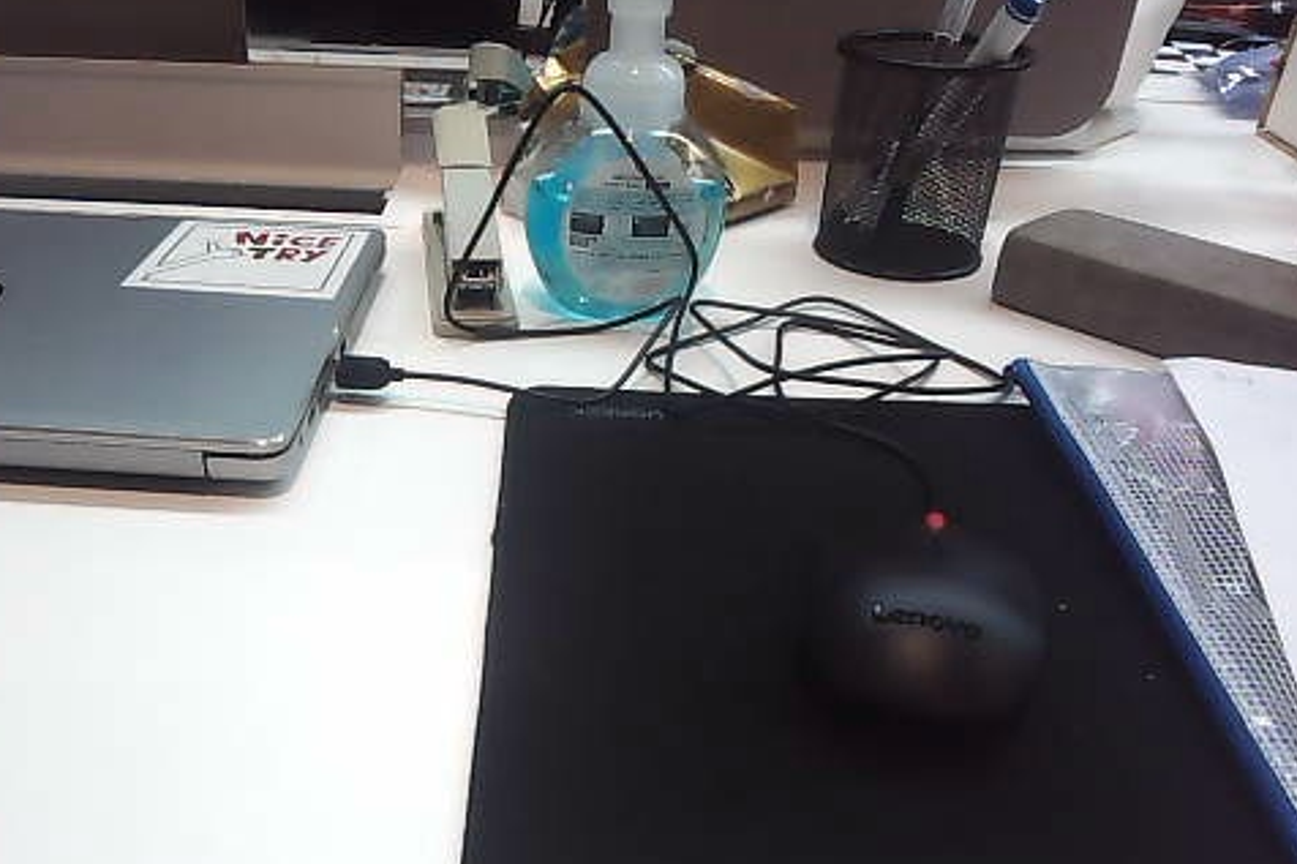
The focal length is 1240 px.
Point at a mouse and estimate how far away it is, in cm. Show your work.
Pixel: (925, 630)
Edge pixels: (816, 595), (1045, 641)
Size in the image = sqrt((1045 - 816)**2 + (641 - 595)**2) = 234 px
Real size ~ 5.7 cm
Depth = focal length * real size / size in the image = 1240 * 5.7 / 234 = 30.2 cm
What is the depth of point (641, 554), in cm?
38.8
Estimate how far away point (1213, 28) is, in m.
0.994
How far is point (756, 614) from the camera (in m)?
0.362
